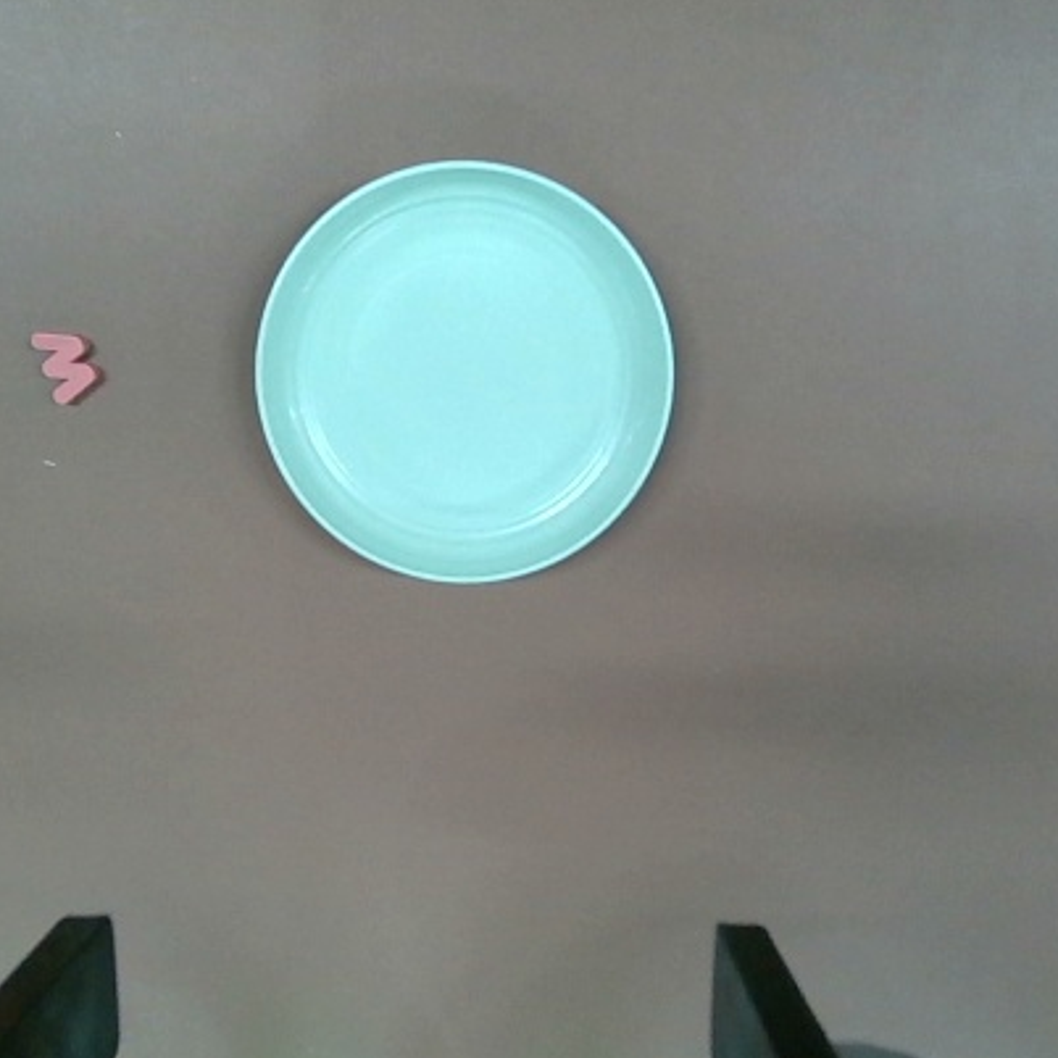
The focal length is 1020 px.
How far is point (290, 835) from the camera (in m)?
0.583
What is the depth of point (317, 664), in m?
0.552
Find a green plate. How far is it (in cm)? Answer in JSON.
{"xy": [464, 372], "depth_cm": 50.1}
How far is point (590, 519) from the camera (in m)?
0.507
